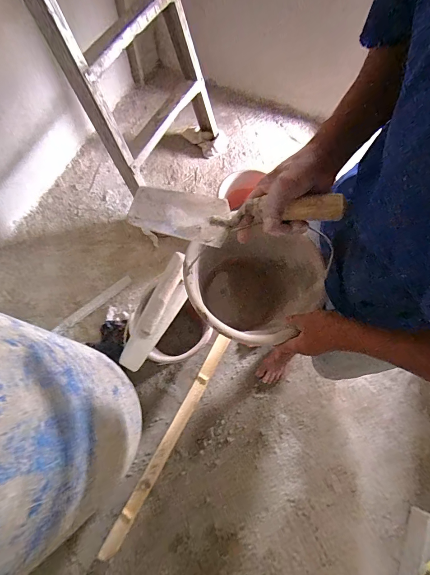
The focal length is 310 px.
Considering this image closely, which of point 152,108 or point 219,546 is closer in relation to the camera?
point 219,546

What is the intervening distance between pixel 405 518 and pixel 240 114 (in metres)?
1.800

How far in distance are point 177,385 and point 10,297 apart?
28.70 inches

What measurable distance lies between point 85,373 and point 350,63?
2.018 metres

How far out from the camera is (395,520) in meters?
0.983

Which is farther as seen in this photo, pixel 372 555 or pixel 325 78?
pixel 325 78

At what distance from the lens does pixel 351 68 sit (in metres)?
1.686

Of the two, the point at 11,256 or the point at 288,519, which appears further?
the point at 11,256

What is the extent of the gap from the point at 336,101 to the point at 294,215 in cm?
162.6

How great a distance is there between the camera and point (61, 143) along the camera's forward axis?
139.6 cm

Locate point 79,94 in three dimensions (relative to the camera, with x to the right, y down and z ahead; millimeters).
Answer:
(-366, -519, 840)

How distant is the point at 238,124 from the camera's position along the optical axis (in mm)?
1572

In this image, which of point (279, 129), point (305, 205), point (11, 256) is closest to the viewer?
point (305, 205)

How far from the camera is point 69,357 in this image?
613 millimetres

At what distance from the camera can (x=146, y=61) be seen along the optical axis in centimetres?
154.4

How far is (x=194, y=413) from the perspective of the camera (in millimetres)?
1112

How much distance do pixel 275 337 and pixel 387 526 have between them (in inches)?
36.64

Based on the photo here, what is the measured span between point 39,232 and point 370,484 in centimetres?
157.5

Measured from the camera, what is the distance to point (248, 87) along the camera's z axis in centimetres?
167.9

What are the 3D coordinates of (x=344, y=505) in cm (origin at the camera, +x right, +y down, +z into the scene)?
(42.3, 71.0, 101.8)

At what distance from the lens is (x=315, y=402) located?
1.137 metres

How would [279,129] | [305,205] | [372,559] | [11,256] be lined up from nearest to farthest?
[305,205]
[372,559]
[11,256]
[279,129]

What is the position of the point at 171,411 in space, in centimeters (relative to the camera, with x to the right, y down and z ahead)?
(-15.7, 44.3, 112.2)
